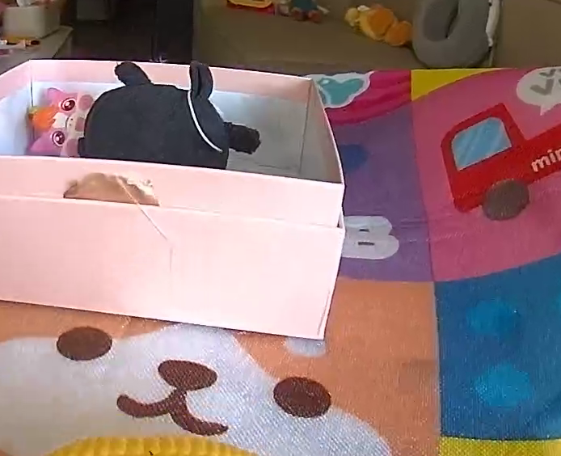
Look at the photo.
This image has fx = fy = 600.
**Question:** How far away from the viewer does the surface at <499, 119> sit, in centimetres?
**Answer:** Maybe 35.4 centimetres.

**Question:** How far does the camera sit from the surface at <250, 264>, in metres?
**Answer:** That's 0.234 metres.

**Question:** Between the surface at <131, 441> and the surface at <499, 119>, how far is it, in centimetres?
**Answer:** That's roughly 31.2 centimetres.

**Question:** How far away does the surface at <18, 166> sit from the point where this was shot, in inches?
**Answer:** 8.5 inches.

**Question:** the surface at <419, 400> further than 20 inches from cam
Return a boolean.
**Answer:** False

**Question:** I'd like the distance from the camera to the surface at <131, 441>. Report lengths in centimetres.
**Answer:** The camera is 11.8 centimetres from the surface at <131, 441>.

